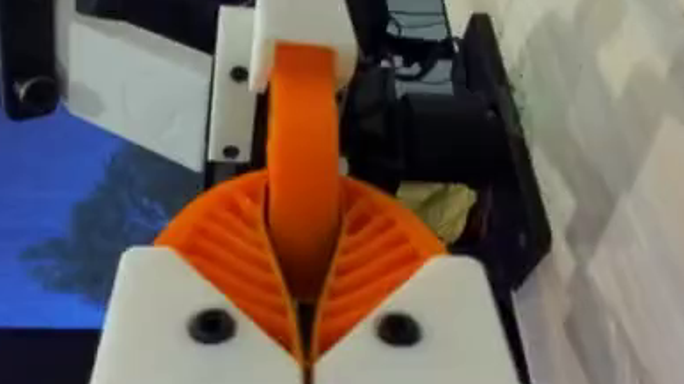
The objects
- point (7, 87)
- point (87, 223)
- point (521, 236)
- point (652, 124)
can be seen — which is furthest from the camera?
point (87, 223)

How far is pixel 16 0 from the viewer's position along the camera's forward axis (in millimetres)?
297

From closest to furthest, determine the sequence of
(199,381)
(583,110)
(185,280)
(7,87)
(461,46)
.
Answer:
(199,381)
(185,280)
(7,87)
(583,110)
(461,46)

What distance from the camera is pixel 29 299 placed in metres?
2.115

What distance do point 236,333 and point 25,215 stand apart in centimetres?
237.6

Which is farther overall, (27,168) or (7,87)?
(27,168)

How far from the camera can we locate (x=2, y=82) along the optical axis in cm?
31.7

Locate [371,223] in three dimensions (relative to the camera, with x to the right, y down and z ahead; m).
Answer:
(0.007, 0.007, 0.153)

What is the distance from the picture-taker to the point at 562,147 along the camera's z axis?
0.377 m

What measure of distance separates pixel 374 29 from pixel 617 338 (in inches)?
22.15

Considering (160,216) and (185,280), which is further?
(160,216)

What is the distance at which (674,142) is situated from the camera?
0.281 meters

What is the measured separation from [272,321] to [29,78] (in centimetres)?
25.5

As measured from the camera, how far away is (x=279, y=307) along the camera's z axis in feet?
0.436

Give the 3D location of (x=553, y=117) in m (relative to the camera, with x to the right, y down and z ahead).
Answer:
(0.123, -0.044, 0.387)

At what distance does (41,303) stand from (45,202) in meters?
0.367

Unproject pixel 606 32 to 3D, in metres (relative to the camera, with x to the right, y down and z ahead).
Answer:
(0.132, -0.081, 0.333)

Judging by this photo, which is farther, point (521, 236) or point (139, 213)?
point (139, 213)

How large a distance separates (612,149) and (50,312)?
214.2 centimetres

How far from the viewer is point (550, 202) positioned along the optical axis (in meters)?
0.391

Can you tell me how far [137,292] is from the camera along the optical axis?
0.127 meters

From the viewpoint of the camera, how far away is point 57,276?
216.1 cm
